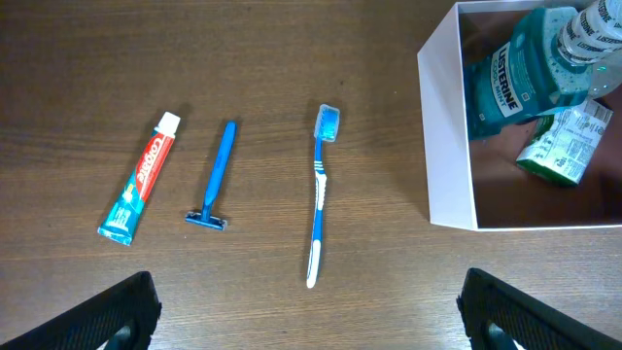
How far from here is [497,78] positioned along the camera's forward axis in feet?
0.841

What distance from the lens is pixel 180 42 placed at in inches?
13.93

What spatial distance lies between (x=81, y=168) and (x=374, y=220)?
0.321m

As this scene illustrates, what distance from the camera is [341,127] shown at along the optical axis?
1.132ft

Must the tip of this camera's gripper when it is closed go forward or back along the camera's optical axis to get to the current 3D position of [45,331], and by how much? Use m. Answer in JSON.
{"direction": "back", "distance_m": 0.034}

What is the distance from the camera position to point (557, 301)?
328mm

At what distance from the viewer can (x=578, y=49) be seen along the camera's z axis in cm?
19.4

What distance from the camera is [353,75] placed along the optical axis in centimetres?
35.1

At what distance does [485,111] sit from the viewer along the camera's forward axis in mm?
280

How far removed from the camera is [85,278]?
1.074ft

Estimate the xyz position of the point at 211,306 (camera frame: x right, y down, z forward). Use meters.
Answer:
(-0.104, 0.135, 0.326)

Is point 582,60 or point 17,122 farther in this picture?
point 17,122

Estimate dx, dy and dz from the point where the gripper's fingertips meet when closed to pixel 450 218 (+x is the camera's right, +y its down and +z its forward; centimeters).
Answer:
(12.4, 0.4, 18.4)

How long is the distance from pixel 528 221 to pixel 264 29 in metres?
0.357

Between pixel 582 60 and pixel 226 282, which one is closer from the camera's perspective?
pixel 582 60

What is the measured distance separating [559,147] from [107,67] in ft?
1.595

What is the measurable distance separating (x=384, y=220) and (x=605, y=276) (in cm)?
24.2

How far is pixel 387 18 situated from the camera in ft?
1.175

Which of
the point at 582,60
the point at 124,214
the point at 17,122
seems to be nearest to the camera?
the point at 582,60

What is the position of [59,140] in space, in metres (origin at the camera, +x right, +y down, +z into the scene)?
(-0.276, -0.039, 0.342)

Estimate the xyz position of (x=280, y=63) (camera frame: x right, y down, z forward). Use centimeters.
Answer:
(-3.5, -12.5, 35.2)

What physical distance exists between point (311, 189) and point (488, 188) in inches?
7.50

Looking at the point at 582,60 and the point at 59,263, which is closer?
the point at 582,60

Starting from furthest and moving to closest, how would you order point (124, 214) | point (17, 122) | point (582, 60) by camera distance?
point (17, 122), point (124, 214), point (582, 60)

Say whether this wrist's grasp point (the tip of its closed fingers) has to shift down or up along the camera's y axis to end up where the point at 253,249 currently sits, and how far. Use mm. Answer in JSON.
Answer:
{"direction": "down", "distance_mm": 43}

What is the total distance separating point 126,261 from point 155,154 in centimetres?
11.7

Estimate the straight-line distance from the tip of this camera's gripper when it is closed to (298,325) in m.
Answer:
0.259
